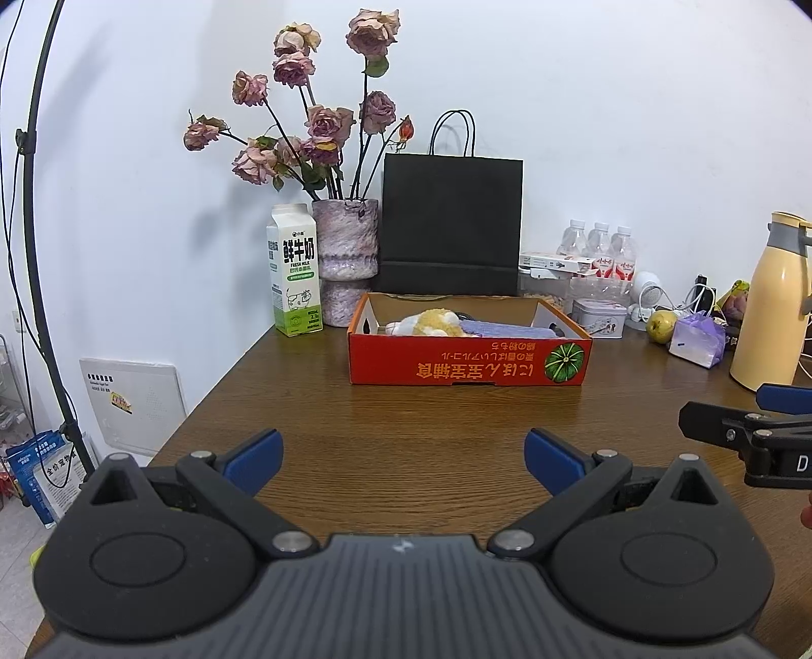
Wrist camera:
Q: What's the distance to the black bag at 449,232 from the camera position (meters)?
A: 0.648 meters
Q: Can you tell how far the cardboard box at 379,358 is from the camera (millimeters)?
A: 469 millimeters
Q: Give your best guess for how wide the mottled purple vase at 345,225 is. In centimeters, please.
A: 10.6 centimeters
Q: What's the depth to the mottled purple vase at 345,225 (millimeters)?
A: 630 millimeters
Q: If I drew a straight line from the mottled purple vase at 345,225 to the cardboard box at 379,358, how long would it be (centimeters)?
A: 28.2 centimeters
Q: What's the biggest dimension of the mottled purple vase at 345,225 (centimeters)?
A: 23.1 centimeters
